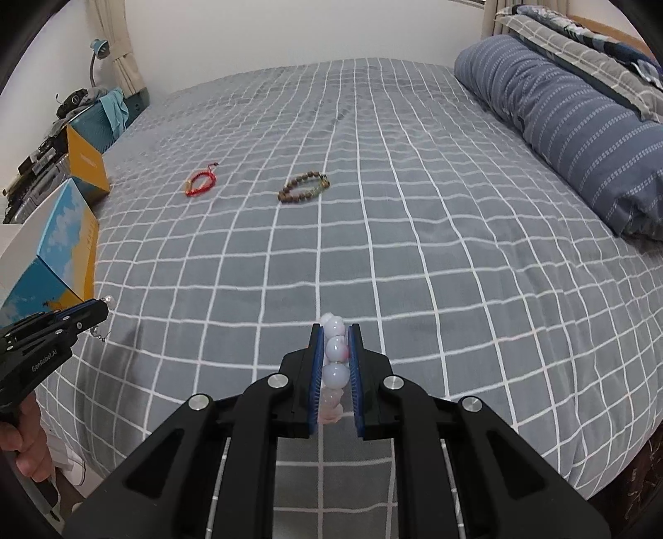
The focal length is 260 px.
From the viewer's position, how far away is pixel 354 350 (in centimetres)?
9.8

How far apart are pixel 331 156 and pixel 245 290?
26.0 centimetres

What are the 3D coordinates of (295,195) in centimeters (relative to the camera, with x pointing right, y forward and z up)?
(-5.5, 30.7, 9.3)

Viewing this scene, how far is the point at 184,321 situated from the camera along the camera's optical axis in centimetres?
20.3

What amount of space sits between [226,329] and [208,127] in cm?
64.8

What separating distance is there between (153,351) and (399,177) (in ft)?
1.171

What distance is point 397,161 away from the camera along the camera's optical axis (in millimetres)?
359

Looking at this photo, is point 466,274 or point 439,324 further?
point 466,274

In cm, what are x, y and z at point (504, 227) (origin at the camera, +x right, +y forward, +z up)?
(19.7, 25.6, 5.1)

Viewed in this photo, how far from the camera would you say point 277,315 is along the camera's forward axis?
0.682 ft

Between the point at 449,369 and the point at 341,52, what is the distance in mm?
1176

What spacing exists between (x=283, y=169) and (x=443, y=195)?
230mm

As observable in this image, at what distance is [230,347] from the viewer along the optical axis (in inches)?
7.46

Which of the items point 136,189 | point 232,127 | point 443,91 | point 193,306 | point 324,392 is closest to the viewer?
point 324,392

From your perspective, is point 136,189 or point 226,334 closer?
point 226,334

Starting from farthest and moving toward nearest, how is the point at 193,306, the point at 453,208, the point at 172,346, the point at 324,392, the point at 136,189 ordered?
the point at 136,189
the point at 453,208
the point at 193,306
the point at 172,346
the point at 324,392

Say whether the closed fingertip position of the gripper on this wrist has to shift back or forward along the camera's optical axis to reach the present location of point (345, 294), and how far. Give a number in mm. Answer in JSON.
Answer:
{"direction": "forward", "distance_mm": 87}

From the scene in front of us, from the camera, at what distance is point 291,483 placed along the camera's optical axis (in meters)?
0.125

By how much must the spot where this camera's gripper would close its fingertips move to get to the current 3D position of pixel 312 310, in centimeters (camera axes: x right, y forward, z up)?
(-2.3, 7.9, 0.3)

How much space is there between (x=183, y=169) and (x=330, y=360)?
473mm

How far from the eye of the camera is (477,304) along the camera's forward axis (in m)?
0.203

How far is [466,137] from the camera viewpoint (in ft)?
1.433

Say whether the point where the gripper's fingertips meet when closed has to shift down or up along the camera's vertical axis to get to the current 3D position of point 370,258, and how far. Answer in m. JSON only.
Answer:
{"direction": "up", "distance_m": 0.047}

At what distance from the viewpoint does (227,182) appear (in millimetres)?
347

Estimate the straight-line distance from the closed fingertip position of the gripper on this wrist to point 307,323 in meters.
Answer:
0.078

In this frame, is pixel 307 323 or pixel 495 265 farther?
pixel 495 265

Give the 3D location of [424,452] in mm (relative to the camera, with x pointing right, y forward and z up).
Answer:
(20, 46, -43)
